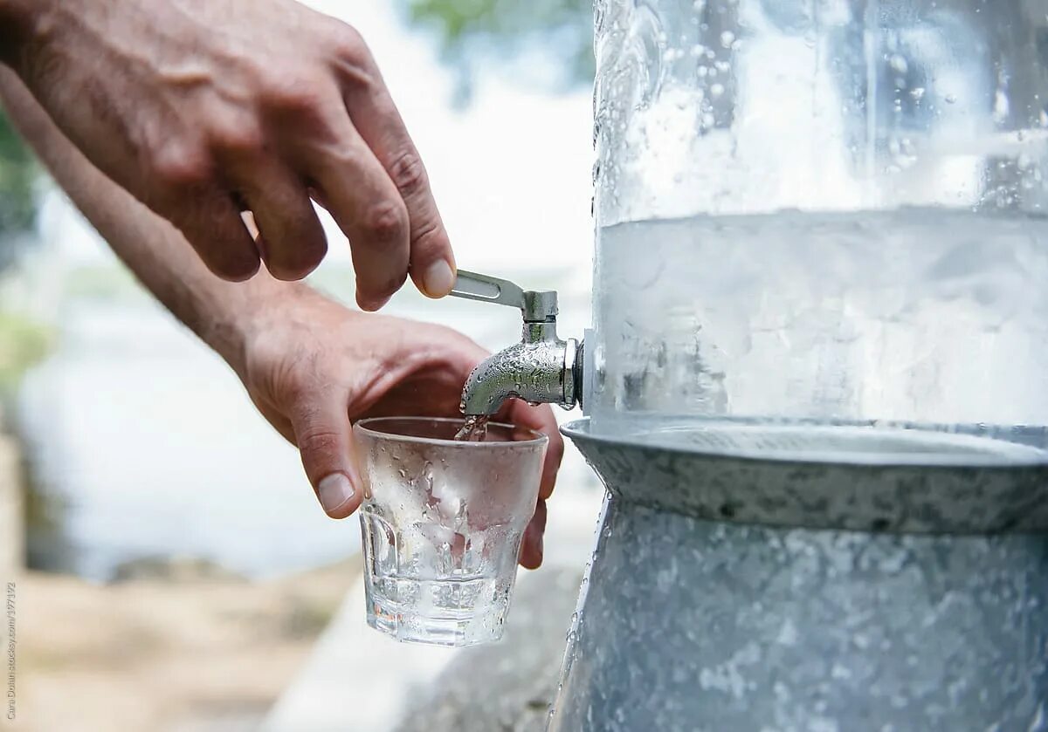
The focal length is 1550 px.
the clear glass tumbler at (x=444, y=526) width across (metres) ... 0.092
